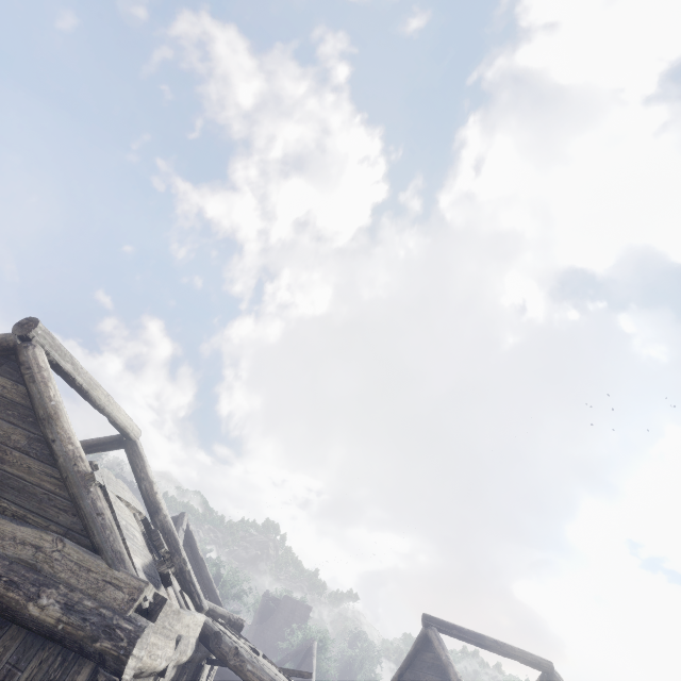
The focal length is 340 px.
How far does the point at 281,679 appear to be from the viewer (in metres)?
8.20

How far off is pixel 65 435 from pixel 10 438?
835 mm

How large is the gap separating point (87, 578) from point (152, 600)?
931 mm

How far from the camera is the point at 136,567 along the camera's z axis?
4.88 metres

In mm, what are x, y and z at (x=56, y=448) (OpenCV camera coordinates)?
(-4519, 1721, 5426)

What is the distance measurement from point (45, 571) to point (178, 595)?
3131 millimetres

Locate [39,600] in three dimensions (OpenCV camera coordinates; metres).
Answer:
(-3.71, 3.21, 4.20)

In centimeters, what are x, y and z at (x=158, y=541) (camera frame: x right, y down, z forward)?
(-351, 386, 655)

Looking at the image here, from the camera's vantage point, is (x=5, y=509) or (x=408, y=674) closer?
(x=5, y=509)

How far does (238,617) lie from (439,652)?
706 cm

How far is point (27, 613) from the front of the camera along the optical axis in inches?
162

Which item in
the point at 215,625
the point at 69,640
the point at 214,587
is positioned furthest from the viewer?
the point at 214,587

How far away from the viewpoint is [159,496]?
30.9 feet

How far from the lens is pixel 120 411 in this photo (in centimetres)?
926

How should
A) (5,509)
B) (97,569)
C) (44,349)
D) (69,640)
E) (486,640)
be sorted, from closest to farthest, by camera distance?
(69,640) → (97,569) → (5,509) → (44,349) → (486,640)

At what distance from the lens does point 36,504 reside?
16.5ft

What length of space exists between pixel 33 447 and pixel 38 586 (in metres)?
2.14

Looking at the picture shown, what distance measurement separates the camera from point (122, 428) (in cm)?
955

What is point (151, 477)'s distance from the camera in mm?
9688

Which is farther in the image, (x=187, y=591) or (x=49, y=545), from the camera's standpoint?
(x=187, y=591)

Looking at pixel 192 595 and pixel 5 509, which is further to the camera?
pixel 192 595

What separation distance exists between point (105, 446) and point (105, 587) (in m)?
6.62

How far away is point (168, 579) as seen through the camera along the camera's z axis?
18.0 feet
